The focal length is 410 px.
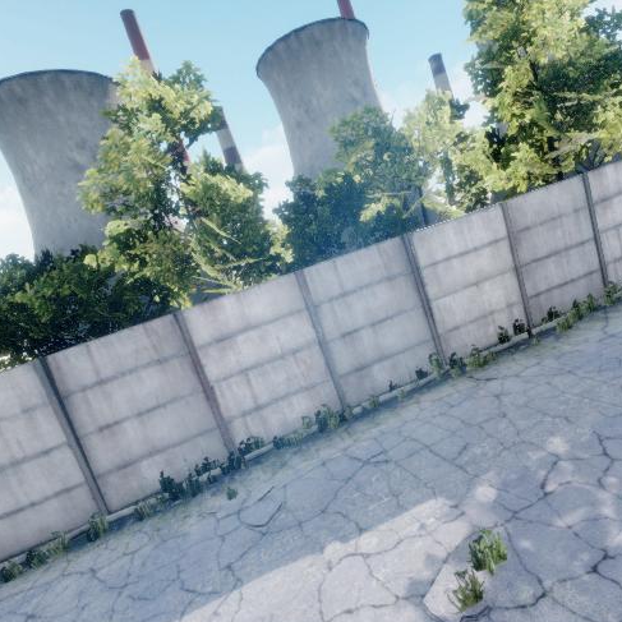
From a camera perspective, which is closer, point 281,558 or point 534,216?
point 281,558

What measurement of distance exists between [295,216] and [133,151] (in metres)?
5.00

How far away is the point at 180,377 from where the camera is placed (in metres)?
9.67

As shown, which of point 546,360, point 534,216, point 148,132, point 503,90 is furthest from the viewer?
point 503,90

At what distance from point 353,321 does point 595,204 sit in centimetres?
817

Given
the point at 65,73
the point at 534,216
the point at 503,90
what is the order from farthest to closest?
the point at 65,73 → the point at 503,90 → the point at 534,216

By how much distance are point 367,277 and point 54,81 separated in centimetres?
7898

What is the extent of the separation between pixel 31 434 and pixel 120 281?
4324mm

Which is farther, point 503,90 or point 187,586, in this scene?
point 503,90

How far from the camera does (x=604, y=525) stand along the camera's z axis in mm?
4484

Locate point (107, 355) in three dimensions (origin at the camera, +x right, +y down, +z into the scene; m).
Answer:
(-4.42, 0.98, 9.41)

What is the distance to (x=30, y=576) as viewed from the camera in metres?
8.19

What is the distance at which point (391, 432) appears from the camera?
333 inches

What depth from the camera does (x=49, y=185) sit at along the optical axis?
6924 cm

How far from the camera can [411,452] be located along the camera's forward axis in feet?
24.4

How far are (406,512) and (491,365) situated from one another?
521cm

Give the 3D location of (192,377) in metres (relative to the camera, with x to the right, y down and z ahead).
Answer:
(-2.70, 1.53, 9.71)

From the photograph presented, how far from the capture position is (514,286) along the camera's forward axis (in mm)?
10941

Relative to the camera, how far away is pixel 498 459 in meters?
6.33

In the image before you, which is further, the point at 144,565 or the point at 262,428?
the point at 262,428

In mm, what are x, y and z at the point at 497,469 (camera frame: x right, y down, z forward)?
(2884, 2437, 6106)

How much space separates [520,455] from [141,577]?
250 inches

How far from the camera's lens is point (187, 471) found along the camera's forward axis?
973cm
